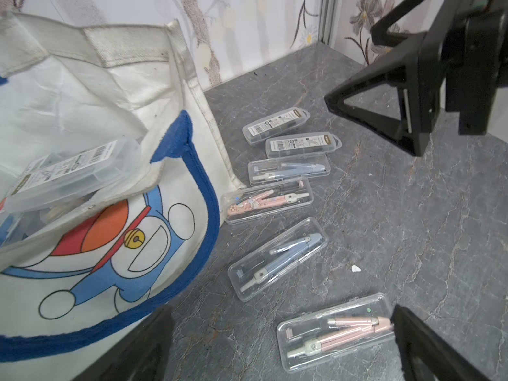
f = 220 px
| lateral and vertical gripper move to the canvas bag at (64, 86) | left: 215 mm, up: 78 mm |
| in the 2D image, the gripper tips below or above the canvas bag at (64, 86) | below |
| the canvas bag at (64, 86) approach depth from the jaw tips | 172 mm |
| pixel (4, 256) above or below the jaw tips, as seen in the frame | above |
